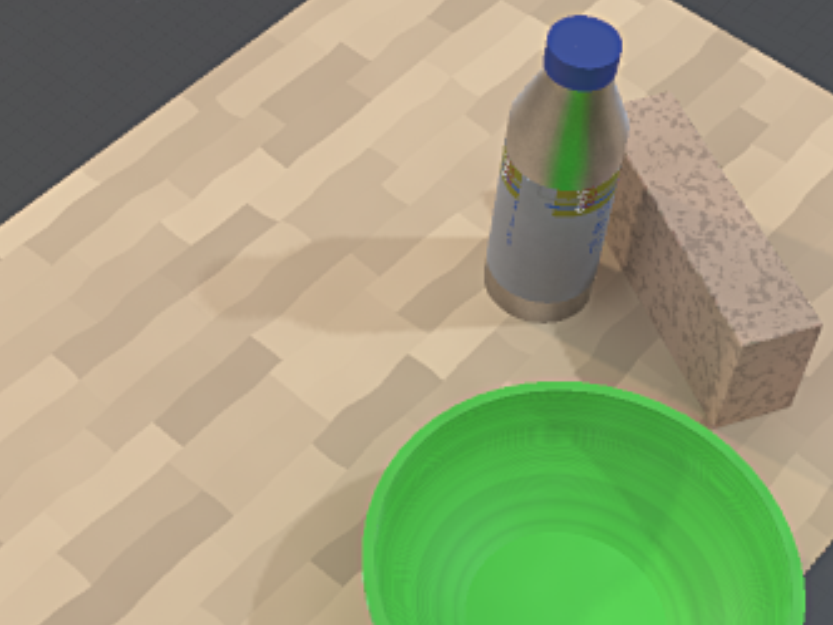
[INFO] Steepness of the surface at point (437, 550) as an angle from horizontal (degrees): 32°
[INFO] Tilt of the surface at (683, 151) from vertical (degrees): 90°
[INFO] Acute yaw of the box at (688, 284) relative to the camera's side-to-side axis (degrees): 69°
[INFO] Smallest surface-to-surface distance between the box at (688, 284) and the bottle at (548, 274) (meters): 0.014 metres
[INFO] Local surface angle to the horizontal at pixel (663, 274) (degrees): 90°
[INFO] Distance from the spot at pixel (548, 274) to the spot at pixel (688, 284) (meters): 0.060 metres
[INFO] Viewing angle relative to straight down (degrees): 37°
